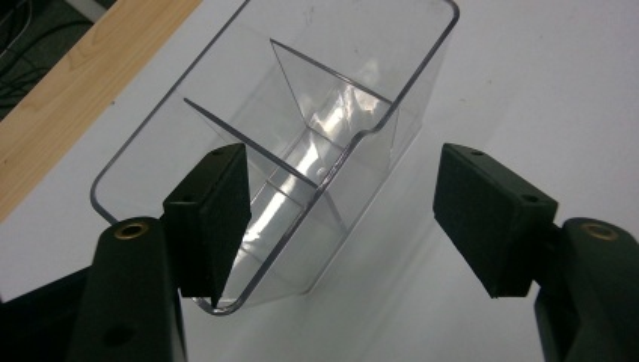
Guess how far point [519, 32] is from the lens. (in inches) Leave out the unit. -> 8
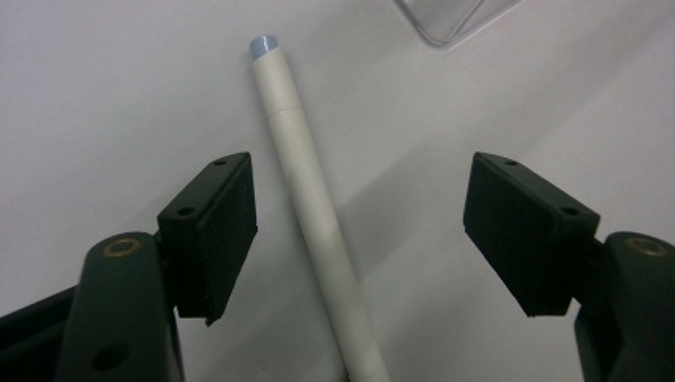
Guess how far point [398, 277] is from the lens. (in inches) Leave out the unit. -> 5
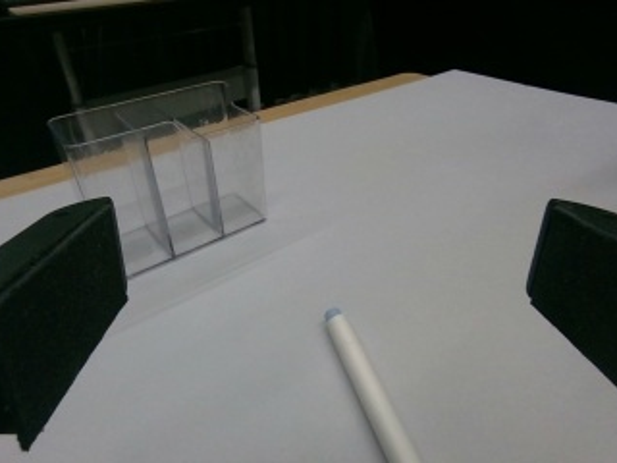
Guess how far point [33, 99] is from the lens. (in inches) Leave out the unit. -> 58
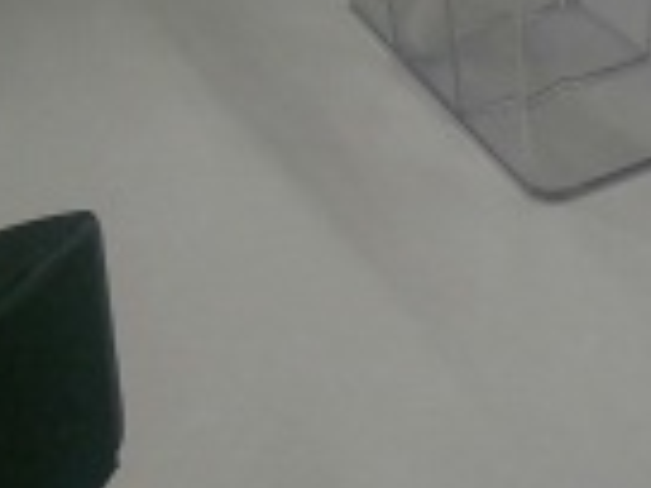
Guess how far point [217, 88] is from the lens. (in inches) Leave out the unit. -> 12
